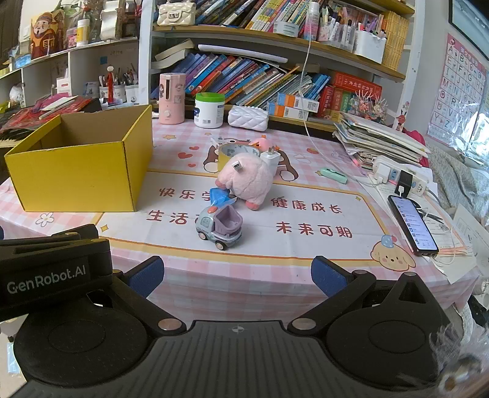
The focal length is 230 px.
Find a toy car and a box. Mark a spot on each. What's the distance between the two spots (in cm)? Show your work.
Toy car: at (216, 224), depth ≈ 29.1 cm
Box: at (82, 162), depth ≈ 26.6 cm
Offset in the image plane ≈ 21.1 cm
Depth offset = 29.1 - 26.6 = 2.5 cm
Total distance = √(offset in the image plane² + depth offset²) = √(21.1² + 2.5²) = 21.2 cm
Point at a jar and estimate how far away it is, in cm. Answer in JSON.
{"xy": [209, 104], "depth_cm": 62.6}
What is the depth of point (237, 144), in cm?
49.3
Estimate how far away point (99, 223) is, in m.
0.306
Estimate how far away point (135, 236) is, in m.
0.298
